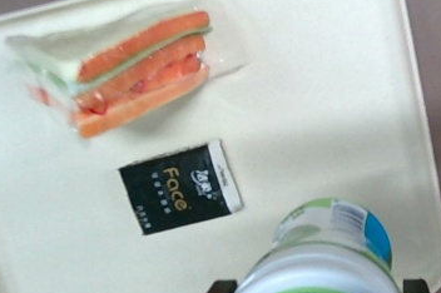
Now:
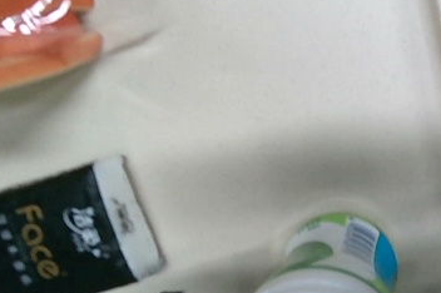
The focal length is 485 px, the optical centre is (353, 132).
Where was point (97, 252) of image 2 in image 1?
[209, 196]
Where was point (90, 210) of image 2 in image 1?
[206, 172]
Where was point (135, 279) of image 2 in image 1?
[230, 213]
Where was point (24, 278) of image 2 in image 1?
[166, 209]
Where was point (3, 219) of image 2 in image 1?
[155, 175]
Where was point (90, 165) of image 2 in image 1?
[206, 145]
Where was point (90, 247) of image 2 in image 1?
[206, 192]
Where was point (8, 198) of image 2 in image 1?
[158, 162]
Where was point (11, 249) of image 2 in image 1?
[160, 193]
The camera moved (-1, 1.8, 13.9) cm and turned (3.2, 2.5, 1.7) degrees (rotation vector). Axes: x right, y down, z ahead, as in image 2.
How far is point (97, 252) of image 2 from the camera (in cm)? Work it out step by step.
Same point in image 1: (209, 196)
Lens distortion: small
Corrected for the turn = (209, 196) rotated by (-3.2, -2.5, -1.7) degrees = (187, 230)
Disparity in x = 187 - 97 = 90 px
Pixels from centre = 187 - 353 = -166 px
Depth = (focal length * move right - pixels from centre * move ahead) / disparity = (485 * (-1) - (-166) * 13.9) / 90 = (-485 - (-2307.4)) / 90 = 1822.4 / 90 = 20.2 cm
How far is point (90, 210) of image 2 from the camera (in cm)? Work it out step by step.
Same point in image 1: (206, 172)
Lens distortion: small
Corrected for the turn = (206, 172) rotated by (-3.2, -2.5, -1.7) degrees = (183, 205)
Disparity in x = 183 - 90 = 93 px
Pixels from centre = 183 - 353 = -170 px
Depth = (focal length * move right - pixels from centre * move ahead) / disparity = (485 * (-1) - (-170) * 13.9) / 93 = (-485 - (-2363)) / 93 = 1878 / 93 = 20.2 cm
